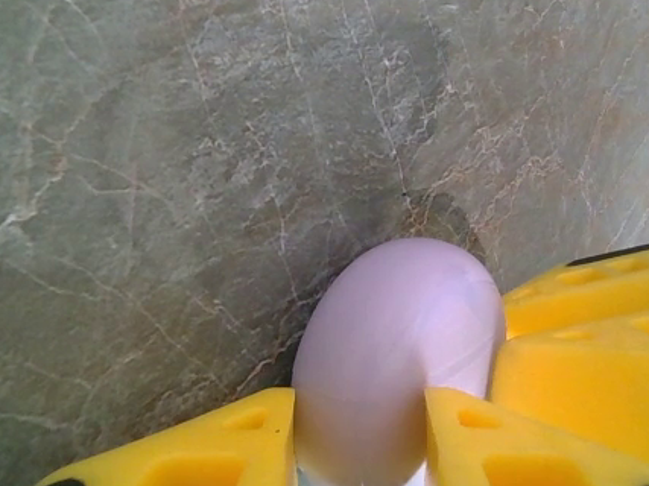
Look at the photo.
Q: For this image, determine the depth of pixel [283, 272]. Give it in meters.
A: about 0.098 meters
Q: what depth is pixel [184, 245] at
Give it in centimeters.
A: about 8.5 centimeters
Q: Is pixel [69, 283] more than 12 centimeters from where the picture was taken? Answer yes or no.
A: no
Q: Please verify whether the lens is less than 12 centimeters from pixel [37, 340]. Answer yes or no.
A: yes
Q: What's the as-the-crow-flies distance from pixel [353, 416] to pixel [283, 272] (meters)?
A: about 0.025 meters
